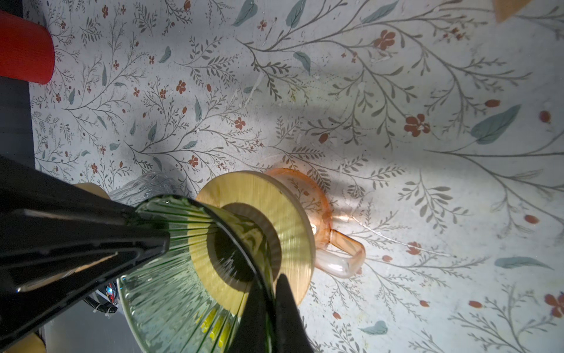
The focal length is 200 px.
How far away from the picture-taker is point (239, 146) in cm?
24.5

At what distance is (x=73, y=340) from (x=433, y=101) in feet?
2.74

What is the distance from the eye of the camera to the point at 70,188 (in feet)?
0.31

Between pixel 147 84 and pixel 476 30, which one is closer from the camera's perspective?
pixel 476 30

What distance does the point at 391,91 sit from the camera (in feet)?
0.58

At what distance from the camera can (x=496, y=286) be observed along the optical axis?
0.533ft

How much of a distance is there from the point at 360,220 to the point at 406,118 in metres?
0.10

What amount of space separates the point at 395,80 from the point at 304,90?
0.271 feet

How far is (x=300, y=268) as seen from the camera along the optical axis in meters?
0.12

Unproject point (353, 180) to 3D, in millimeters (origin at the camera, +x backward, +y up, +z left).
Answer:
(-197, -8, -81)

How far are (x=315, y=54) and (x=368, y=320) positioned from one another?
0.26 meters

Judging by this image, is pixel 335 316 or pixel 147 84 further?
pixel 147 84

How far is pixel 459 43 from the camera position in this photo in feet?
0.51

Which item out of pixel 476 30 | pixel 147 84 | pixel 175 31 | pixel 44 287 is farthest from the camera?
pixel 147 84

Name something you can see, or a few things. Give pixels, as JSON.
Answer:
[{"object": "orange glass mug", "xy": [320, 199]}, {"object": "green ribbed glass dripper", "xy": [170, 275]}]

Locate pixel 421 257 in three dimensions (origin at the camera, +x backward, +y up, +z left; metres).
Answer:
(-0.181, -0.073, -0.138)

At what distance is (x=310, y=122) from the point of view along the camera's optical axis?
20.8 centimetres

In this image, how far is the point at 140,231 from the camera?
9.9 cm
